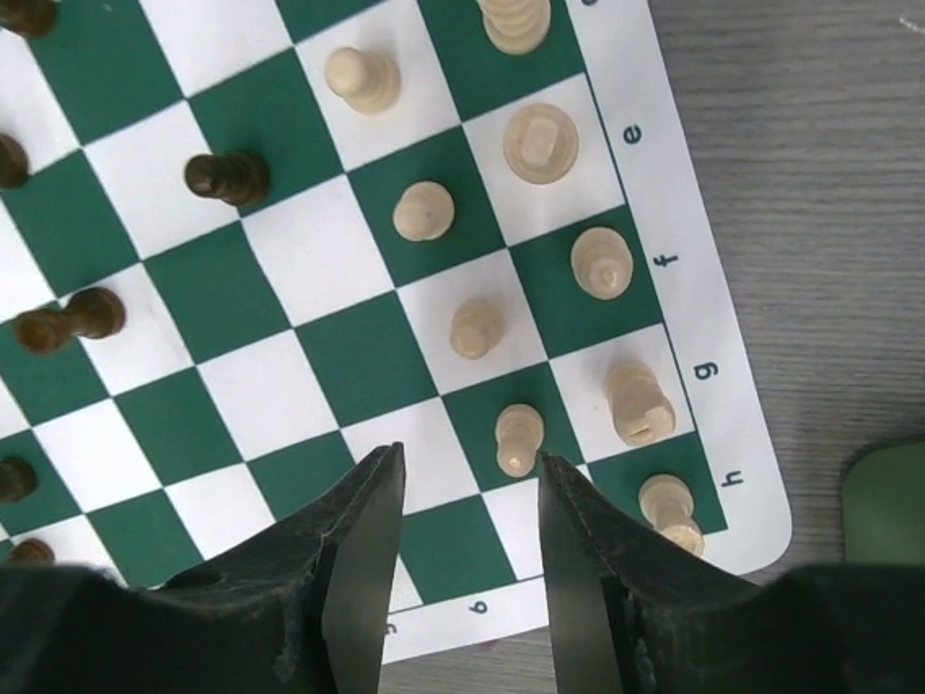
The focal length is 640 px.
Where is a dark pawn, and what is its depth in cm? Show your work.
Location: (236, 178)
Edges: (227, 155), (227, 202)
Size in the image = 202 − 155 = 47 px
Real size ≈ 1.3 cm
Distance from the camera = focal length × real size ÷ size in the image = 640 × 1.3 ÷ 47 = 17.7 cm
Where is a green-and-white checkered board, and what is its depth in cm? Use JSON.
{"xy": [279, 351], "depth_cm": 20.9}
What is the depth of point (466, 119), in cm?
18.0
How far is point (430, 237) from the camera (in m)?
0.183
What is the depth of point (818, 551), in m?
0.212
